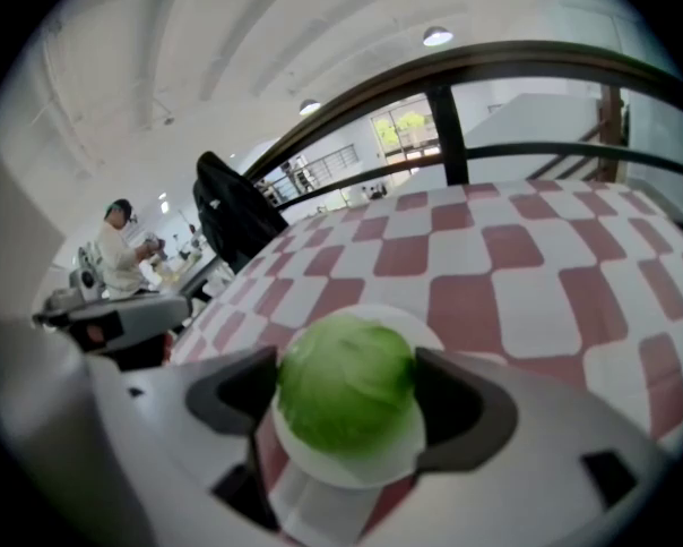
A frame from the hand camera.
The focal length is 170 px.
Of the spot at pixel <352, 119> and the spot at pixel <251, 332>, which is a longer way from the camera?
Answer: the spot at pixel <352, 119>
Looking at this photo, is the spot at pixel <359, 238> or the spot at pixel <386, 205> farther from where the picture was taken?
Answer: the spot at pixel <386, 205>
How long would a straight line from the spot at pixel <340, 232> to the spot at pixel <401, 242> be? (in millimetres)
Answer: 151 millimetres
Could you estimate how far the spot at pixel <248, 276> is from the camera? (in millimetres)
Answer: 406 millimetres
